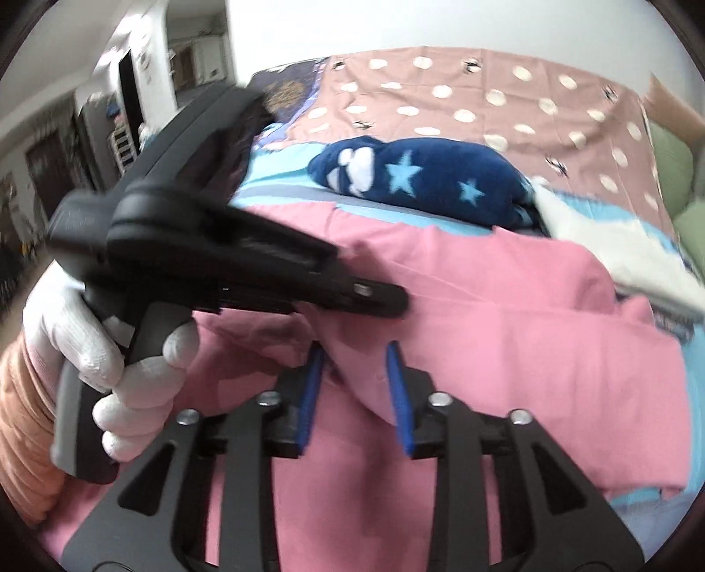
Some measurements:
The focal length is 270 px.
Compute the depth of the navy star-print blanket roll seen at <432, 175> in camera coordinates. Give it in mm. Roughly is fine.
Answer: 271 millimetres
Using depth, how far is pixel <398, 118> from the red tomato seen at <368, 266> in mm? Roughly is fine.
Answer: not in the image
Locate a dotted brown cover with one point.
Answer: <506, 101>
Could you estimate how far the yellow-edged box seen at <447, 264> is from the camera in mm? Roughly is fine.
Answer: no yellow-edged box in this image
